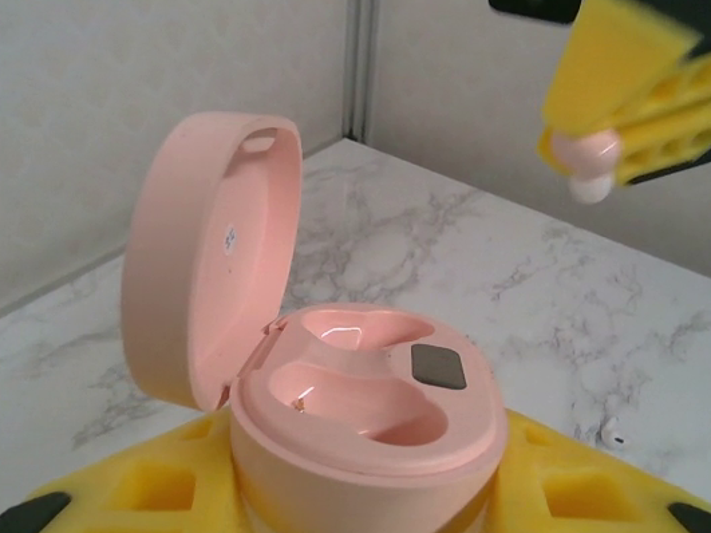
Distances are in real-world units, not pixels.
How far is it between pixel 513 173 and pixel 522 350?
35.7cm

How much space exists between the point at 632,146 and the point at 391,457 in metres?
0.151

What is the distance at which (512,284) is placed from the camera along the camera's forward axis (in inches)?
22.12

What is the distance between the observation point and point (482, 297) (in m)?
0.540

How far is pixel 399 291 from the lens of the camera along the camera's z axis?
0.542 m

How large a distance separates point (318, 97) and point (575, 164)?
671mm

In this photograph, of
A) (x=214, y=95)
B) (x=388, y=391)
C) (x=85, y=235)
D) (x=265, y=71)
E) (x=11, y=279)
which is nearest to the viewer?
(x=388, y=391)

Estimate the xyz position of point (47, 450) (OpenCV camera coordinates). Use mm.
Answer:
(-222, 133, 374)

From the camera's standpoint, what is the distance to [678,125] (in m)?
0.169

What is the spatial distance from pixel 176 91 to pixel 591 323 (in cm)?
49.8

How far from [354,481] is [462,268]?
0.534 metres

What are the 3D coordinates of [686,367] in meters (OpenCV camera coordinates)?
(0.309, 0.094, 0.480)

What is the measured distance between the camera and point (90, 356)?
0.445 m

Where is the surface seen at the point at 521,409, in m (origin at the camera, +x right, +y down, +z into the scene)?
(0.138, 0.119, 0.431)

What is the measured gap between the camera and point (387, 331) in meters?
0.105

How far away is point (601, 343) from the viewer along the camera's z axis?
0.498 m

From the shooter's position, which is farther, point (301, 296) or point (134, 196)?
point (134, 196)

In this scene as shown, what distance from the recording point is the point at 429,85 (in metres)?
0.778

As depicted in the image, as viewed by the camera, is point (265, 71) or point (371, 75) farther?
point (371, 75)

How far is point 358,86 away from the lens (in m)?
0.829

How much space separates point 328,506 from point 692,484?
43.5cm

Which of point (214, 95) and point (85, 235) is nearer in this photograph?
point (85, 235)

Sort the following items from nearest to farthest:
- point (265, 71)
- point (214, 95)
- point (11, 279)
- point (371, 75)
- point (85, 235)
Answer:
point (11, 279) → point (85, 235) → point (214, 95) → point (265, 71) → point (371, 75)
